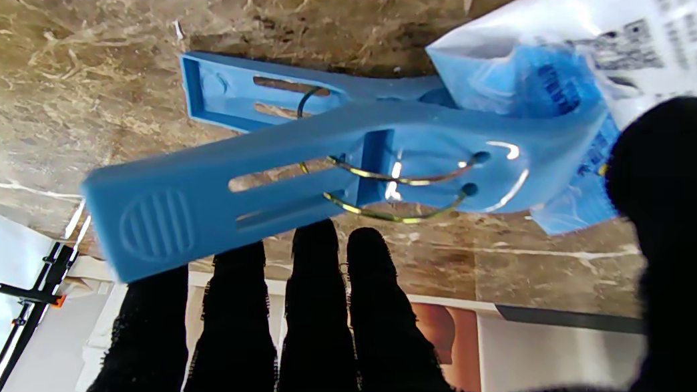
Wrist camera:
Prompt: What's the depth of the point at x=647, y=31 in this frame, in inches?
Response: 4 in.

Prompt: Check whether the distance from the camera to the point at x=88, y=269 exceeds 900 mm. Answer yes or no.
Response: No.

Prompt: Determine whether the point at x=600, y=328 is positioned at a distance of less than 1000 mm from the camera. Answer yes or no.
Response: Yes.

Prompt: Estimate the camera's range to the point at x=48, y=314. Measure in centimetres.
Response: 64 cm.

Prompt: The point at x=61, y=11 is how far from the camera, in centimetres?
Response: 13 cm.

